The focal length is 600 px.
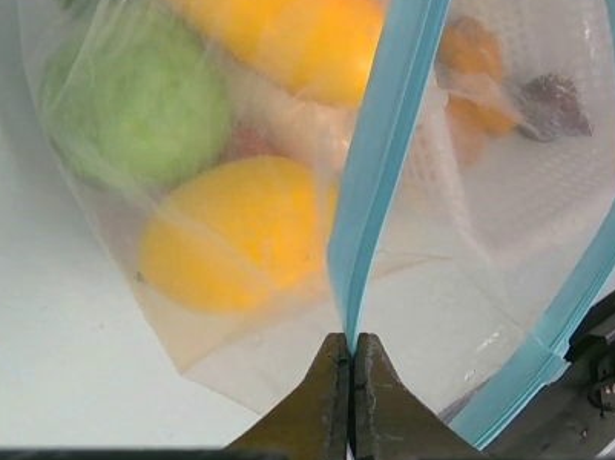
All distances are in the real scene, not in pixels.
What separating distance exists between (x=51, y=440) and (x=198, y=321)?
94mm

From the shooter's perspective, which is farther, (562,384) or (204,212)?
(562,384)

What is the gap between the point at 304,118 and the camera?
30.9 cm

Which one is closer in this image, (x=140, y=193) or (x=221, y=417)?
(x=140, y=193)

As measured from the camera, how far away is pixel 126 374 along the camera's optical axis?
326mm

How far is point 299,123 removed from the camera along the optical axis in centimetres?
30.9

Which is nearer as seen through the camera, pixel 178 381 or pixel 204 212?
pixel 204 212

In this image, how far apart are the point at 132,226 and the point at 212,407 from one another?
4.71 inches

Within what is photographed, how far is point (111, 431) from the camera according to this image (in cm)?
32.3

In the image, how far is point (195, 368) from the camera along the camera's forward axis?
34.0 centimetres

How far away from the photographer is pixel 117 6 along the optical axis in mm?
287

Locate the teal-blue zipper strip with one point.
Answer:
(393, 117)

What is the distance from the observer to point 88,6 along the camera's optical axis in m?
0.29

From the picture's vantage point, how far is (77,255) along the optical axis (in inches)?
12.29

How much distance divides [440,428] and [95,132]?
24.8 cm

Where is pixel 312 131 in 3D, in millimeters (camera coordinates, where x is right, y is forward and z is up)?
(3, 310, 50)

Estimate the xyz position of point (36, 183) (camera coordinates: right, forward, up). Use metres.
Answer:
(-0.130, 0.301, 0.022)

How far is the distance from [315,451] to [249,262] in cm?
22.7
